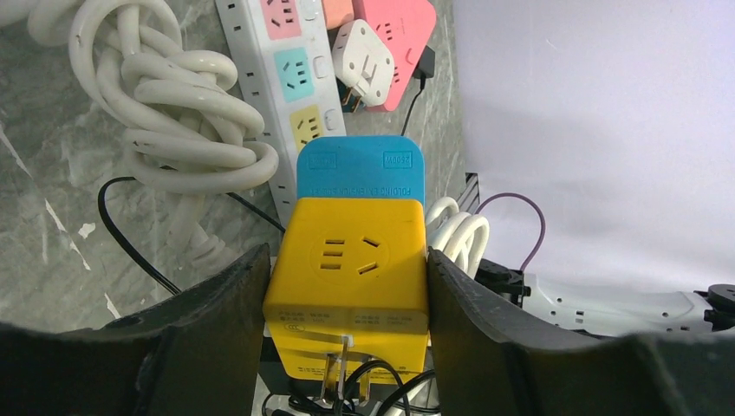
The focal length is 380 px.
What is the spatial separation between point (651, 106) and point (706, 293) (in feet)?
0.965

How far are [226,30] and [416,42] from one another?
22.1 cm

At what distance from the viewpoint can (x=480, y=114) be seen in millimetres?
710

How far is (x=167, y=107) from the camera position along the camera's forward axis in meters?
0.139

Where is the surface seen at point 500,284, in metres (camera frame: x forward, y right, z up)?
(0.485, 0.174, -0.097)

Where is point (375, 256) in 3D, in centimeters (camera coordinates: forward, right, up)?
(13.8, 0.3, -1.7)

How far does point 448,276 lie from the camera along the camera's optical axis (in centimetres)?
11.2

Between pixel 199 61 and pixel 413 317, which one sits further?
pixel 199 61

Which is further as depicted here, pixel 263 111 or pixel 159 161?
pixel 263 111

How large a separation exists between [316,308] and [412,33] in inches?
13.85

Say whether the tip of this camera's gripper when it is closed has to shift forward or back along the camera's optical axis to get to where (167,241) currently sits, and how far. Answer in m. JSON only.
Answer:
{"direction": "forward", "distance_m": 0.084}

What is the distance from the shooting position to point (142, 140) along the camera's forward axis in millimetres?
134

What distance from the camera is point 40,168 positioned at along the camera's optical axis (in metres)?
0.177

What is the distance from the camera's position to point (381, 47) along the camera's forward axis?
1.114 feet

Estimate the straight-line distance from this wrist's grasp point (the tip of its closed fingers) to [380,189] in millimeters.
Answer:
51

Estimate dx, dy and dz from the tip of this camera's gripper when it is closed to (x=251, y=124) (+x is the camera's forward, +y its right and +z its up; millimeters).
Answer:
(1, -40, 52)

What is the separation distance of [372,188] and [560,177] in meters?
0.619

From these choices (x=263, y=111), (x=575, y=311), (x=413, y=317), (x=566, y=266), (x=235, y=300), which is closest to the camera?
(x=235, y=300)

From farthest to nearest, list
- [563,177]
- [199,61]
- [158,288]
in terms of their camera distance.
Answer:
[563,177] → [158,288] → [199,61]

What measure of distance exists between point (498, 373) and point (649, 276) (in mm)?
818

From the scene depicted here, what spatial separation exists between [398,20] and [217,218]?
0.265m

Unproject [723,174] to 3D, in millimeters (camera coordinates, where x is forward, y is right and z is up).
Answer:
(565, 545, 54)

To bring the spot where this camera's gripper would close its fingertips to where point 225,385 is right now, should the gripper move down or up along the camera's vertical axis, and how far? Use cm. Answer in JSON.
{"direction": "down", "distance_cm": 2.8}

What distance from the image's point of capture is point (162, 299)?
0.234 m

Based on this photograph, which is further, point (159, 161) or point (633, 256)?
point (633, 256)

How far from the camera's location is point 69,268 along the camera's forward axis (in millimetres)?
191

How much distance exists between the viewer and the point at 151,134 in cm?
13.4
